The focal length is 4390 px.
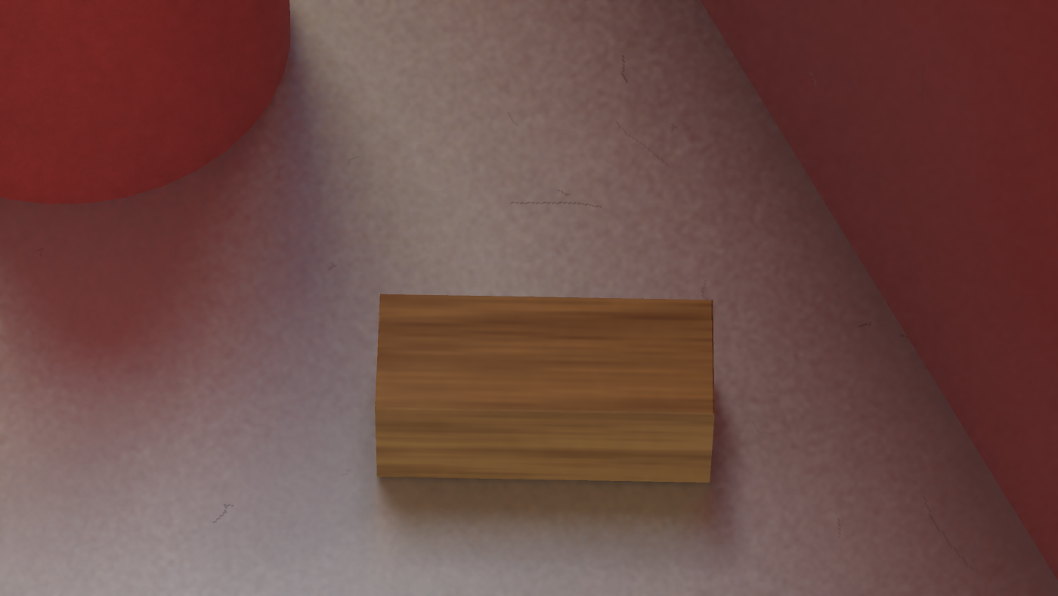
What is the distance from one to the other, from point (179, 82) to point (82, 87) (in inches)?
0.77

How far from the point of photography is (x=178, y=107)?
2.719ft

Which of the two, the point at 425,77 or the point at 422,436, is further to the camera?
the point at 425,77

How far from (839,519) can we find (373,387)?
3.55 inches

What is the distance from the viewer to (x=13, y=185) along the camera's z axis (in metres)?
0.837

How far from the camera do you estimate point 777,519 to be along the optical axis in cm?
79.7

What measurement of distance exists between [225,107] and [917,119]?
140mm

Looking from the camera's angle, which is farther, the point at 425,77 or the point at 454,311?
the point at 425,77

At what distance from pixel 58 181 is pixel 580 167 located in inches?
3.94

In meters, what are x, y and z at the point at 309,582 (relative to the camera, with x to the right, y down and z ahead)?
(-0.039, 0.051, 0.788)

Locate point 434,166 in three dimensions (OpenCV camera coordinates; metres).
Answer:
(-0.018, -0.025, 0.847)

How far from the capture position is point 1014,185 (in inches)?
29.45

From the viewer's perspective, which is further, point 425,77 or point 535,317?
point 425,77

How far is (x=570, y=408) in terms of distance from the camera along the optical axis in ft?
2.577

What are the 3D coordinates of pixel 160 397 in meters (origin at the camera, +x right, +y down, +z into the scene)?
(-0.068, 0.018, 0.813)

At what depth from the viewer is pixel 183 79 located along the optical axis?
823 mm

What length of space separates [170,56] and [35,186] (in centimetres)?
4.1

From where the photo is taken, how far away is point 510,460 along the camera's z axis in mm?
797

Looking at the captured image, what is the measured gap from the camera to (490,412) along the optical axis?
786 millimetres

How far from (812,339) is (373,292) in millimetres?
83

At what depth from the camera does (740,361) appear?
0.819 m
